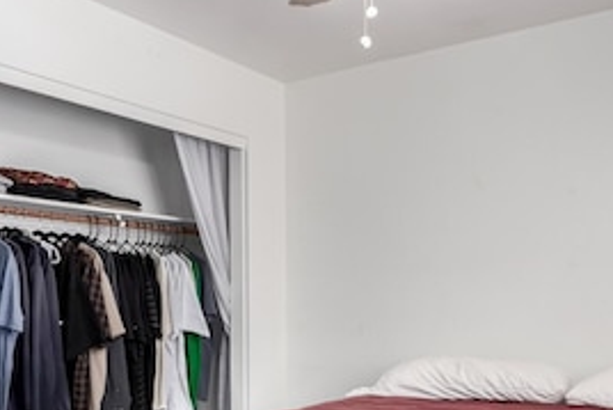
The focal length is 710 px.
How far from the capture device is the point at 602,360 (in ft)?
9.83

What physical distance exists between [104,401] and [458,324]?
1737 mm

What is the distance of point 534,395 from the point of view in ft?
9.13

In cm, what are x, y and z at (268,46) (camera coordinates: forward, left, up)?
(367, 18, 77)

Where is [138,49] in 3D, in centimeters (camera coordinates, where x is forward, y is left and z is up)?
(334, 76, 69)

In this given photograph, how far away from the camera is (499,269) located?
132 inches

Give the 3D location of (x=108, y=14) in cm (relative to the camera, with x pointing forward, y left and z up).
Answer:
(321, 85, 80)

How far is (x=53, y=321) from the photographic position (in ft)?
9.94

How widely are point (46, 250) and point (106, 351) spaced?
53 centimetres

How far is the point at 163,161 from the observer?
4174 millimetres

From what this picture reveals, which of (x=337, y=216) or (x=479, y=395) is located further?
(x=337, y=216)

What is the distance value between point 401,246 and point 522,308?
28.4 inches

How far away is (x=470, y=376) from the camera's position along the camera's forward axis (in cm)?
295

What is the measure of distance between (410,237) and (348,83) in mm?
945

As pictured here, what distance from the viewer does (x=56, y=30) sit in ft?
9.76

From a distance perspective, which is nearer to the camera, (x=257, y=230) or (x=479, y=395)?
(x=479, y=395)

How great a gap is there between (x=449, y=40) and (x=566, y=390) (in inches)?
69.4

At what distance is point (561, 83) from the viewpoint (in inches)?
130

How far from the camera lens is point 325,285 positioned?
12.9ft

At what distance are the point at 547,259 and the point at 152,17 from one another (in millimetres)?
2099
